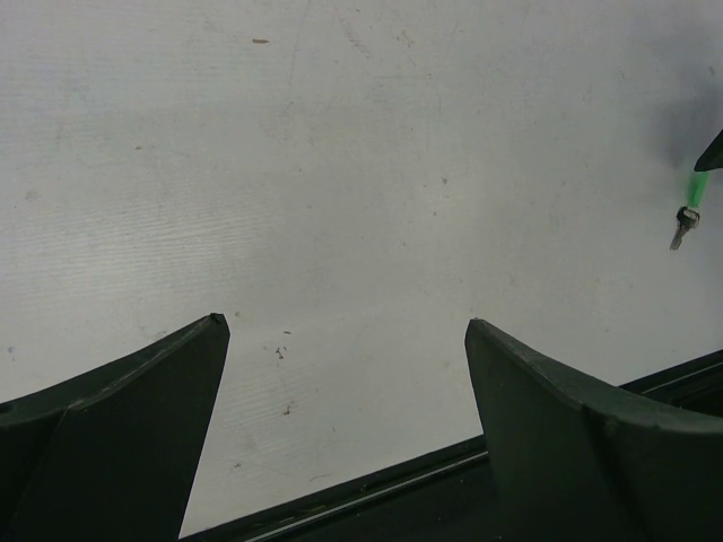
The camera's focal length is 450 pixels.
### Give the range difference of point 440,168 relative to point 224,463. Measure in millimetres.
72

### Find which of point 81,351 and point 365,34 lies farther from the camera.
point 365,34

### How far is point 81,351 located from point 356,318? Measure in millimetres.
187

### Range to point 356,318? Measure in millimetres.
346

### From the camera, how far is point 511,154? Measure in millimetres.
406

